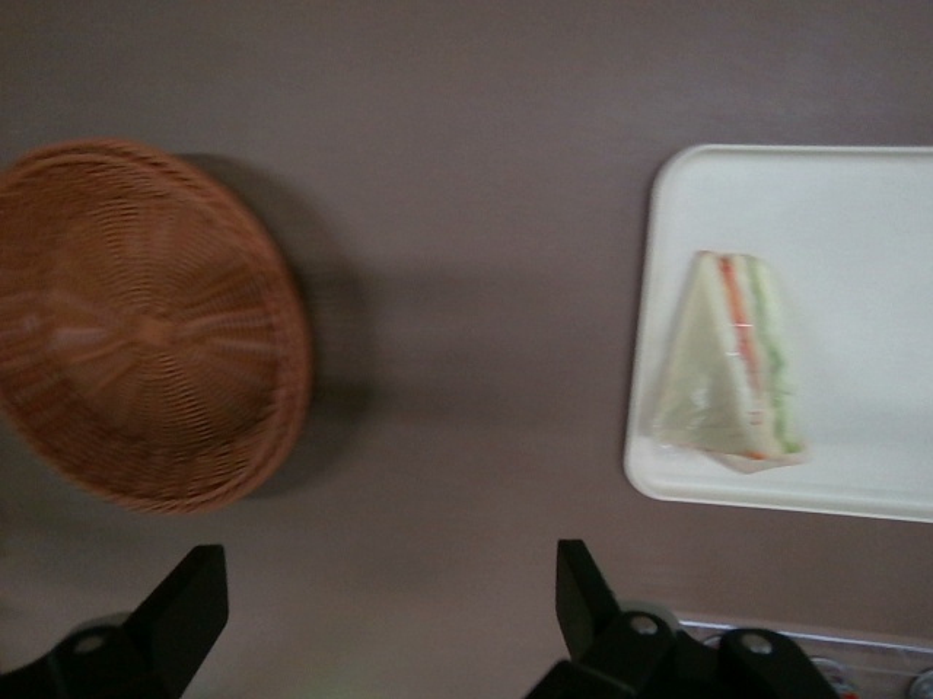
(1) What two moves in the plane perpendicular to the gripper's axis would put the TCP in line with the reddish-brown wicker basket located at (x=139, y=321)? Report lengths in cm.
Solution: Left: 26.1cm / up: 3.1cm.
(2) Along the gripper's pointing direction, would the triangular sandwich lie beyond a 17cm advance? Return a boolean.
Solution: True
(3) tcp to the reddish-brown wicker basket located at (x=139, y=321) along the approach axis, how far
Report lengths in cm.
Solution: 31.4cm.
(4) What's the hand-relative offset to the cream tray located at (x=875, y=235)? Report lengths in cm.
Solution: Right: 29.0cm / up: 9.7cm / forward: 23.8cm.
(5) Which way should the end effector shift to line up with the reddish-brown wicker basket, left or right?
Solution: Left.
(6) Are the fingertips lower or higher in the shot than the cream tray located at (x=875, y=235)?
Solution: Lower.
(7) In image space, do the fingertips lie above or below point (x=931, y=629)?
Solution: Above.
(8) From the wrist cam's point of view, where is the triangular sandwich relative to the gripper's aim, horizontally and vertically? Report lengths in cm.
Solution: Right: 20.6cm / up: 0.2cm.
